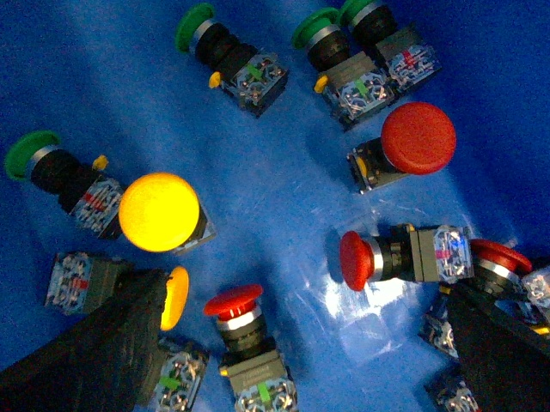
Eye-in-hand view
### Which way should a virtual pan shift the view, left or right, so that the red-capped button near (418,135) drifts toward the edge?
left

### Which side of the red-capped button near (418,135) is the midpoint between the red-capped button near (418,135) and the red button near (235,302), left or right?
left

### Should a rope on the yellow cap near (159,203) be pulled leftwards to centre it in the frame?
no

